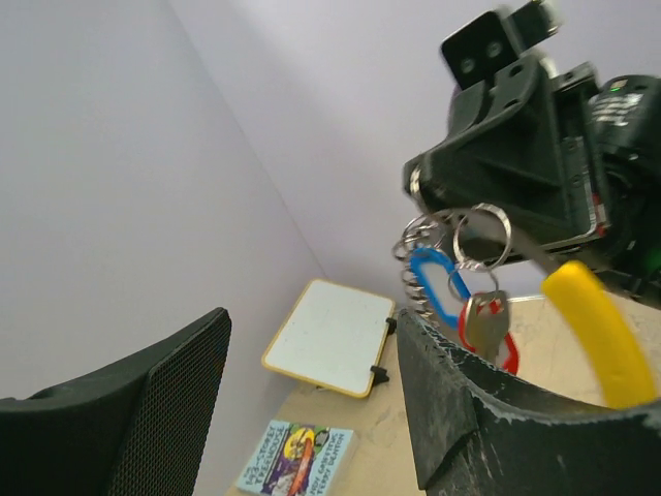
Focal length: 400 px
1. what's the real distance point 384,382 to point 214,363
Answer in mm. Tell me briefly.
A string stretched from point 384,382 to point 214,363 would measure 685 mm.
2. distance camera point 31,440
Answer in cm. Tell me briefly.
Looking through the camera, point 31,440 is about 4.9 cm away.
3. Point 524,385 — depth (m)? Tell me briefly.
Along the camera's viewing axis, point 524,385 is 0.083 m out.
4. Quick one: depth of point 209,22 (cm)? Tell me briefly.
Point 209,22 appears at a camera distance of 82.2 cm.
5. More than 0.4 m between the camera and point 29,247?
Yes
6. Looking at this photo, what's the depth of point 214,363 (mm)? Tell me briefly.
The estimated depth of point 214,363 from the camera is 125 mm.
